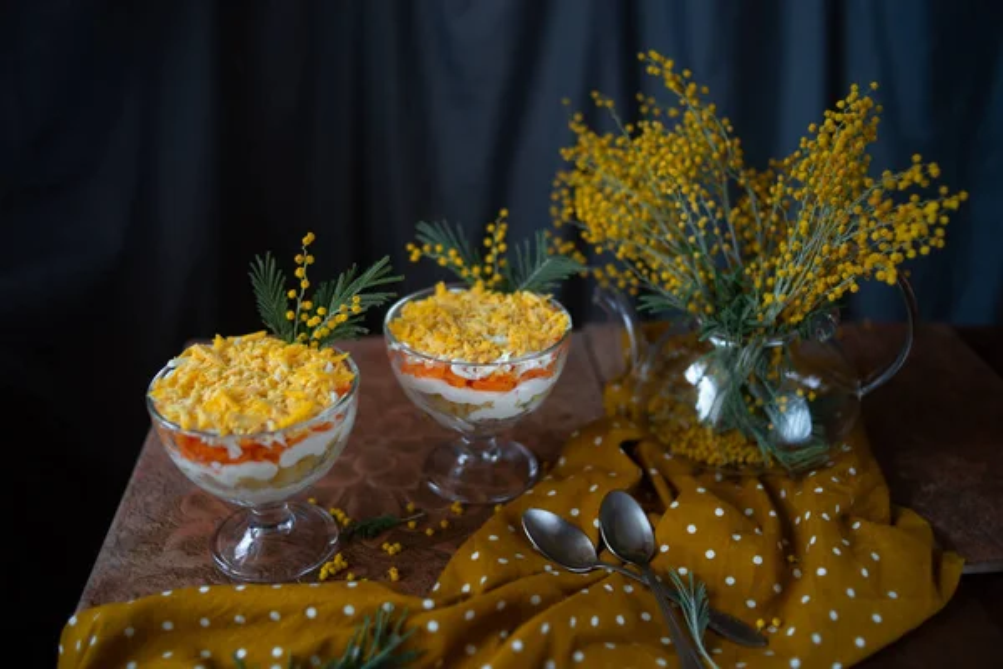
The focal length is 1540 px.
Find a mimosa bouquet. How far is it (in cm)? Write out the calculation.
Position in the image: (746, 236)
Endpoints: (562, 149), (893, 283)
Apparent span = √((893 − 562)² + (283 − 149)²) = 357 px
Actual span ≈ 19.5 cm
Distance = focal length × actual span ÷ apparent span = 1540 × 19.5 ÷ 357 = 84.1 cm
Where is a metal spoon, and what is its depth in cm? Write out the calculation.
Position in the image: (587, 561)
Endpoints: (522, 520), (764, 644)
Apparent span = √((764 − 522)² + (644 − 520)²) = 272 px
Actual span ≈ 13.7 cm
Distance = focal length × actual span ÷ apparent span = 1540 × 13.7 ÷ 272 = 77.6 cm
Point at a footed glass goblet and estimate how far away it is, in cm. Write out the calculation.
Position in the image: (266, 487)
Endpoints: (171, 367), (295, 579)
Apparent span = √((295 − 171)² + (579 − 367)²) = 246 px
Actual span ≈ 11.8 cm
Distance = focal length × actual span ÷ apparent span = 1540 × 11.8 ÷ 246 = 73.9 cm
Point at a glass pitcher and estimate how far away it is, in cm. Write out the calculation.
Position in the image: (746, 388)
Endpoints: (612, 385), (890, 378)
Apparent span = √((890 − 612)² + (385 − 378)²) = 278 px
Actual span ≈ 15.3 cm
Distance = focal length × actual span ÷ apparent span = 1540 × 15.3 ÷ 278 = 84.8 cm
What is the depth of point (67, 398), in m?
1.084
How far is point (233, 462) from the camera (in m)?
0.718
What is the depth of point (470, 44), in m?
1.090
